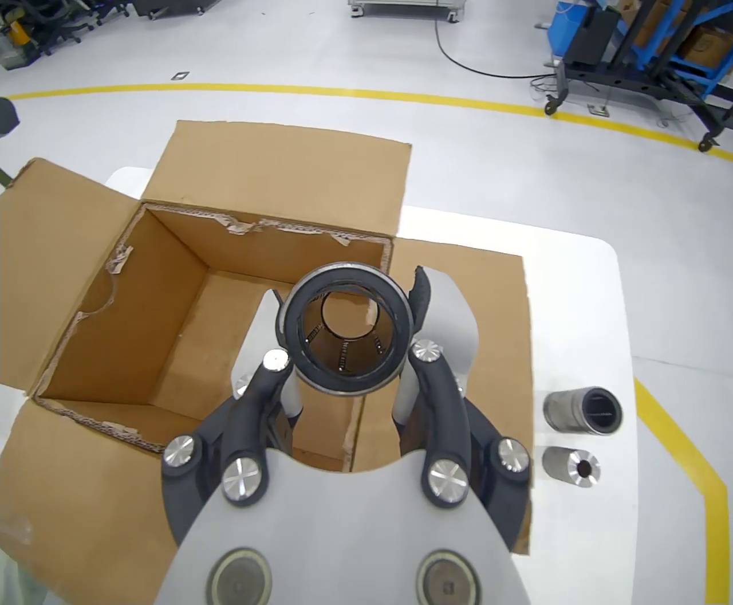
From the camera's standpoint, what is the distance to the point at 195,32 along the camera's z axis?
237.1 centimetres

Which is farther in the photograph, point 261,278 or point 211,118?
point 211,118

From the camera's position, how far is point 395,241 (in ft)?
0.89

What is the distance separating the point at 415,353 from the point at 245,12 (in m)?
3.85

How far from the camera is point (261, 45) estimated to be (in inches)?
83.86

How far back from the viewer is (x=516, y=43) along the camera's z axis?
6.274 ft

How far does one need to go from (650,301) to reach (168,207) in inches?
61.32

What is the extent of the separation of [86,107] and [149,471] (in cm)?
297.8

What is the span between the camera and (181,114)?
173.4 centimetres

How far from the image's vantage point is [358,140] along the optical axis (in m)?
0.31

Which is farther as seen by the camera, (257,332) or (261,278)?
(261,278)

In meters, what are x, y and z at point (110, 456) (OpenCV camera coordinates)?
(-0.192, 0.130, 0.201)

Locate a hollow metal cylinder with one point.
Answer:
(349, 337)

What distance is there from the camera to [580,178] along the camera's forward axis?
4.238 ft

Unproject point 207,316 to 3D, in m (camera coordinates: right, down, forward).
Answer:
(-0.227, 0.038, 0.416)

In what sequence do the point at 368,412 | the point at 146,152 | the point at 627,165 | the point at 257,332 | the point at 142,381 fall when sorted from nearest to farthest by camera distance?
1. the point at 257,332
2. the point at 368,412
3. the point at 142,381
4. the point at 627,165
5. the point at 146,152

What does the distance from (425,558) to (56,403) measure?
34.9 cm

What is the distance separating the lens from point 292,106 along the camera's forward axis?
1.71 meters
